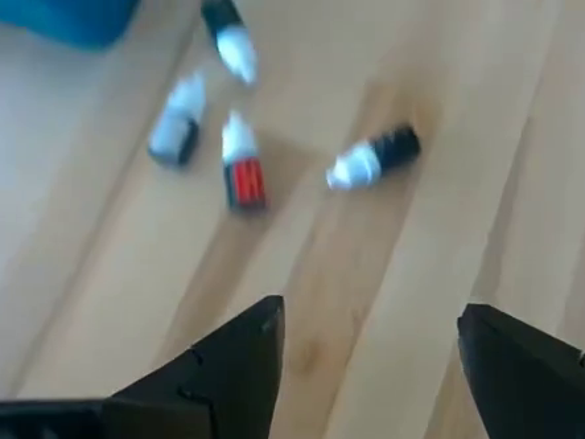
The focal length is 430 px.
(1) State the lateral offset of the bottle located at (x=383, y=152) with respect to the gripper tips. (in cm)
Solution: The lateral move that lines the hand up with the bottle located at (x=383, y=152) is 1.3 cm right.
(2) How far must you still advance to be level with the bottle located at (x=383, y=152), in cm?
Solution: The forward distance from the fingertips along the approach axis to the bottle located at (x=383, y=152) is 12.2 cm.
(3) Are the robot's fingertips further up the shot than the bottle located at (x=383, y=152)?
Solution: No.
